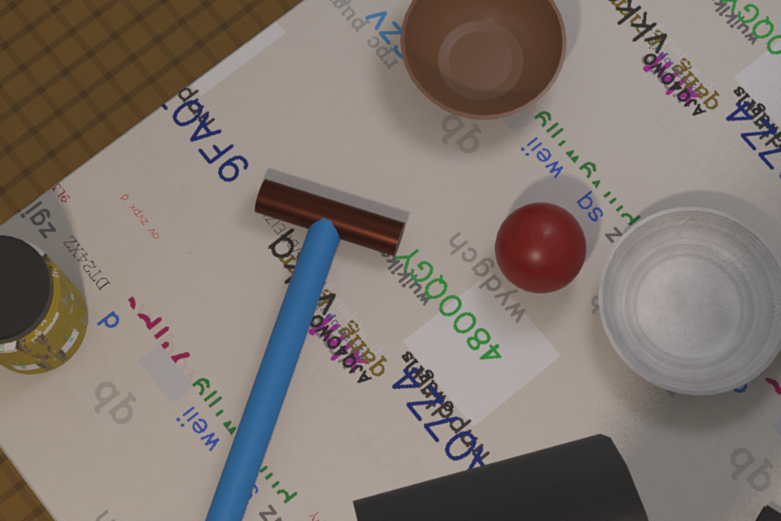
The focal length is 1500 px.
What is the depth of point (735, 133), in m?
1.15
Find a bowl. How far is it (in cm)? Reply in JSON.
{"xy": [692, 300], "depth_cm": 111.5}
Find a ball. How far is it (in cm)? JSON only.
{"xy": [540, 247], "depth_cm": 106.2}
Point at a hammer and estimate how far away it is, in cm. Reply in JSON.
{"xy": [292, 324], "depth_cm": 109.1}
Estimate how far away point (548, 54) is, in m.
1.14
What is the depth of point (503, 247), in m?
1.08
